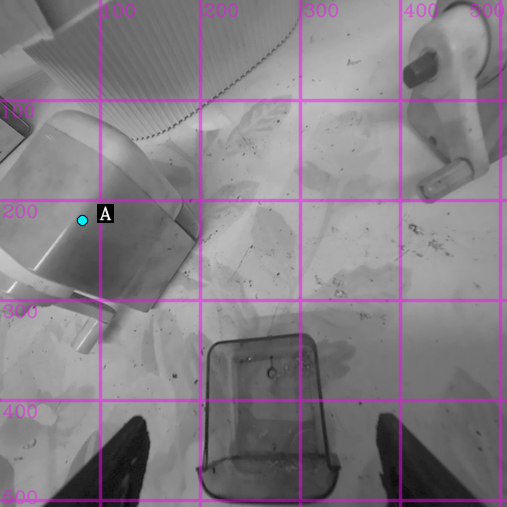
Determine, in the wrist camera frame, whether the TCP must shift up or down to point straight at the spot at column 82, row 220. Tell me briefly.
Direction: up.
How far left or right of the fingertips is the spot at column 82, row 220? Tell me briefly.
For the spot at column 82, row 220: 7.0 centimeters left.
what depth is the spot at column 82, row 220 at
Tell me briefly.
The camera is 11.0 centimeters from the spot at column 82, row 220.
